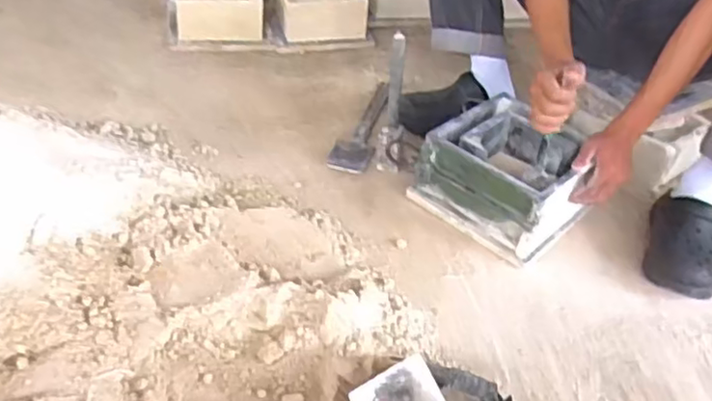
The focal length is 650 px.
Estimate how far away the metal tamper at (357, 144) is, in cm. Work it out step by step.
Edge pixels: (387, 83), (338, 170)
True size: about 20.3 cm
Apparent size = sqrt((387 - 338)^2 + (170 - 83)^2) = 100 px
Distance = focal length * true size / apparent size = 650 * 20.3 / 100 = 131.9 cm
